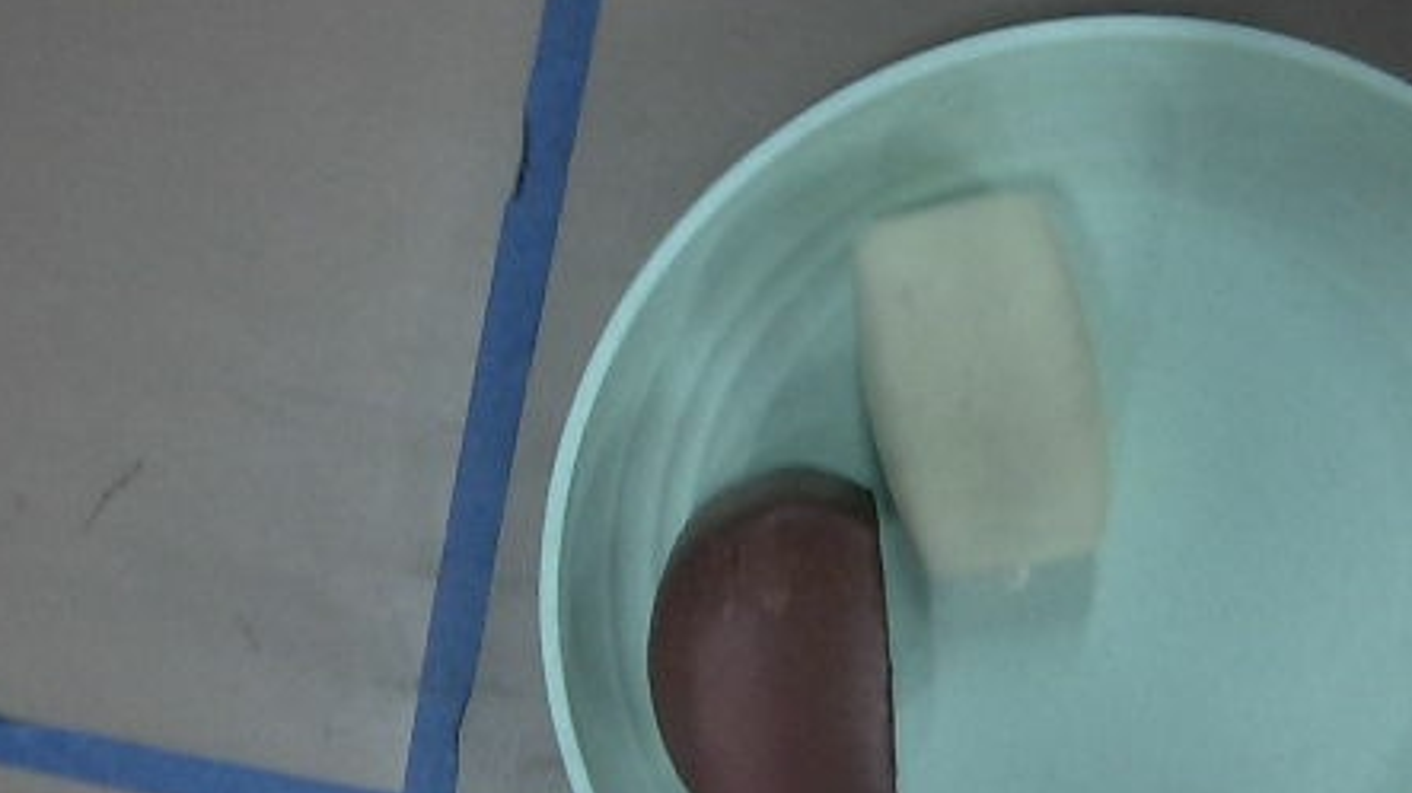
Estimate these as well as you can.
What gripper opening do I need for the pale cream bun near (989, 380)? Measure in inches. 1.6 inches or so.
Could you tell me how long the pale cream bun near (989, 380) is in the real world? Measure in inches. I'd guess 2.7 inches.
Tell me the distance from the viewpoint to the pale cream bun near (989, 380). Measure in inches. It's 10.2 inches away.
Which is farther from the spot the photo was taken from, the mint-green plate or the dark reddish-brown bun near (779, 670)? The farther one is the mint-green plate.
